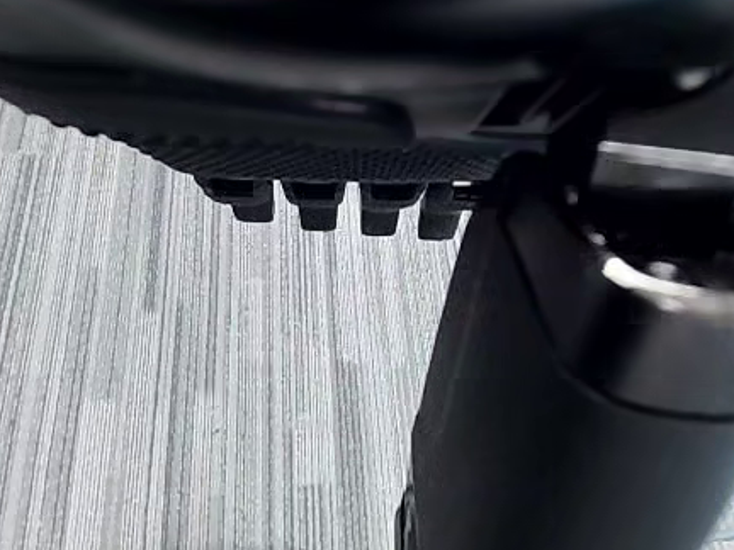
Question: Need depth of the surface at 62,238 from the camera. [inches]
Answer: 23.6 inches

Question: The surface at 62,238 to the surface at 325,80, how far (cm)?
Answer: 65.7 centimeters

